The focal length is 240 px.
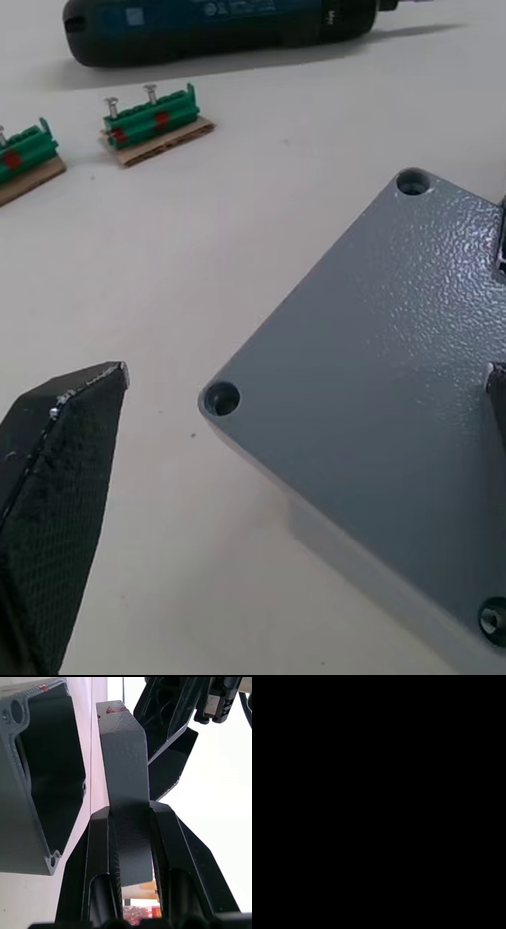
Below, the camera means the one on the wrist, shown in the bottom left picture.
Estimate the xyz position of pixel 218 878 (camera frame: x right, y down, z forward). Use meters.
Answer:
(0.023, 0.019, 0.064)

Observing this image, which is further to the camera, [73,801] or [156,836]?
[73,801]

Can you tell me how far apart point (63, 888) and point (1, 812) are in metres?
0.042

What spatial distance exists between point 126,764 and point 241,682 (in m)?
0.117

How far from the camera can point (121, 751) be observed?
84mm

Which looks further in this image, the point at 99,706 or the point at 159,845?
the point at 99,706

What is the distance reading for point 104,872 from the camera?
6.5 cm

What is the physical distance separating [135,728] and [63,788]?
94mm

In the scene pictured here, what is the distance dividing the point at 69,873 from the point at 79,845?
1.2 cm

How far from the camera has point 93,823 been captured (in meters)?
0.087

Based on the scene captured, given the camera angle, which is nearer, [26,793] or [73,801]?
[26,793]

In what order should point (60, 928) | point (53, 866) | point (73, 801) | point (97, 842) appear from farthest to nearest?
point (73, 801), point (53, 866), point (97, 842), point (60, 928)

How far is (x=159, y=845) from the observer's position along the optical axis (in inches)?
2.81

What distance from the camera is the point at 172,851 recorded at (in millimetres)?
68

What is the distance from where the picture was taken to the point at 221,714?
0.539 feet

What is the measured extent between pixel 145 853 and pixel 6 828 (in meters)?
0.056

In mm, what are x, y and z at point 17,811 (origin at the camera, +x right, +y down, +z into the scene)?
(-40, 3, 85)

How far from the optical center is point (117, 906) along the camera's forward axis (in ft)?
0.221

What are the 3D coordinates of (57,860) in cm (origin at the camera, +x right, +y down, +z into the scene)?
(-3.1, 2.6, 10.8)

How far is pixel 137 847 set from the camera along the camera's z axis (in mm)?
102

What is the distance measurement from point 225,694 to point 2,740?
138 mm

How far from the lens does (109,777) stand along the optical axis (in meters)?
0.087

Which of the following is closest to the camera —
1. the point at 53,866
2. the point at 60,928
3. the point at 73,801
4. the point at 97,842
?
the point at 60,928
